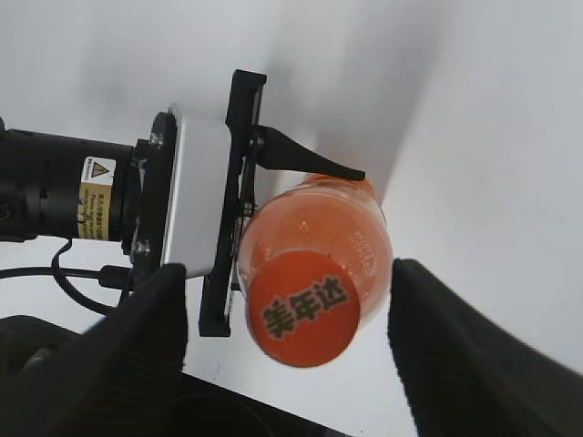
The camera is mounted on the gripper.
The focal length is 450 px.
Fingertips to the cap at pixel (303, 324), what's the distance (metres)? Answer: 0.011 metres.
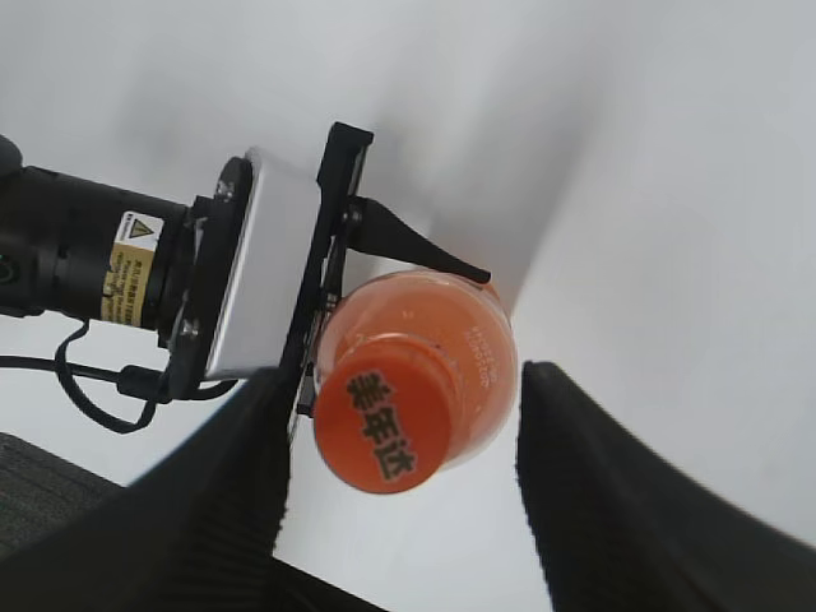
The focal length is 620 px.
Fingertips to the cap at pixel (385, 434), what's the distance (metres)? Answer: 0.007 metres.
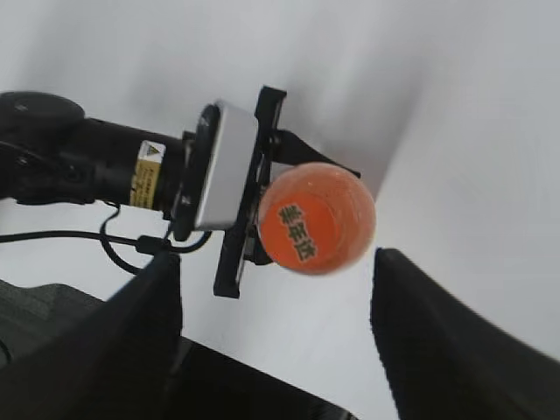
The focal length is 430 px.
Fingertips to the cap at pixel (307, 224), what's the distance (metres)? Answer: 0.042 metres.
